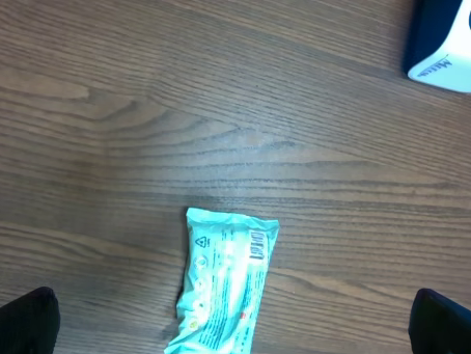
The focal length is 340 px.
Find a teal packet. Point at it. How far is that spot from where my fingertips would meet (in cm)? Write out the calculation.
Where the fingertips would meet: pixel (227, 307), depth ≈ 9.5 cm
Teal packet: pixel (231, 238), depth ≈ 28.7 cm
Forward = object depth - fingertip depth = 28.7 - 9.5 = 19.2 cm
Right of the fingertips ≈ 0.2 cm
Down from the fingertips ≈ 0.9 cm
Total distance = √(forward² + right² + down²) = √(19.2² + 0.2² + 0.9²) = 19.2 cm
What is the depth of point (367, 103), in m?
0.331
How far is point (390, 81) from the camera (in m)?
0.334
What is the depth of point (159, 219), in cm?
29.7
